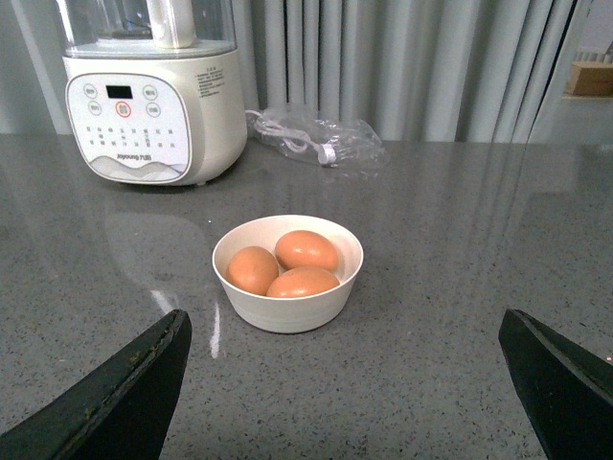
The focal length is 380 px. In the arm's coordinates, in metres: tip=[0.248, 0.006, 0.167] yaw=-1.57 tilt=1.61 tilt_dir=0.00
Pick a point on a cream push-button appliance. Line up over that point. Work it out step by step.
Cream push-button appliance: at (154, 93)
Going straight down, the gripper lands: below the picture
Gap right in the picture: about -0.181 m
Gap up in the picture: about 0.375 m
Picture right, in the arm's axes = (cos(yaw), sin(yaw)) = (cos(-1.57), sin(-1.57)) = (0.001, -1.000)
Picture up, in the arm's axes = (-sin(yaw), cos(yaw)) = (1.000, 0.001)
Move = gap right * picture right + gap up * picture up = -0.181 * (0.001, -1.000) + 0.375 * (1.000, 0.001) = (0.375, 0.181) m
New position = tip + move = (0.248, 0.006) + (0.375, 0.181) = (0.623, 0.187) m
Length of the move = sqrt(0.375^2 + 0.181^2) = 0.416 m
Lined up before moving (within 0.02 m)? 0.416 >= 0.02, so no
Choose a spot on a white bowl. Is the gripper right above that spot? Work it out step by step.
White bowl: at (303, 313)
Going straight down, the gripper lands: below the picture
Gap right in the picture: about -0.013 m
Gap up in the picture: about 0.134 m
Picture right, in the arm's axes = (cos(yaw), sin(yaw)) = (cos(-1.57), sin(-1.57)) = (0.001, -1.000)
Picture up, in the arm's axes = (-sin(yaw), cos(yaw)) = (1.000, 0.001)
Move = gap right * picture right + gap up * picture up = -0.013 * (0.001, -1.000) + 0.134 * (1.000, 0.001) = (0.134, 0.013) m
New position = tip + move = (0.248, 0.006) + (0.134, 0.013) = (0.382, 0.019) m
Length of the move = sqrt(0.134^2 + 0.013^2) = 0.135 m
Lined up (within 0.02 m)? 0.135 >= 0.02, so no
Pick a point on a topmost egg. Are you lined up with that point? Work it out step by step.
Topmost egg: at (301, 248)
Going straight down, the gripper lands: below the picture
Gap right in the picture: about -0.016 m
Gap up in the picture: about 0.206 m
Picture right, in the arm's axes = (cos(yaw), sin(yaw)) = (cos(-1.57), sin(-1.57)) = (0.001, -1.000)
Picture up, in the arm's axes = (-sin(yaw), cos(yaw)) = (1.000, 0.001)
Move = gap right * picture right + gap up * picture up = -0.016 * (0.001, -1.000) + 0.206 * (1.000, 0.001) = (0.206, 0.016) m
New position = tip + move = (0.248, 0.006) + (0.206, 0.016) = (0.454, 0.022) m
Length of the move = sqrt(0.206^2 + 0.016^2) = 0.207 m
Lined up (within 0.02 m)? 0.207 >= 0.02, so no
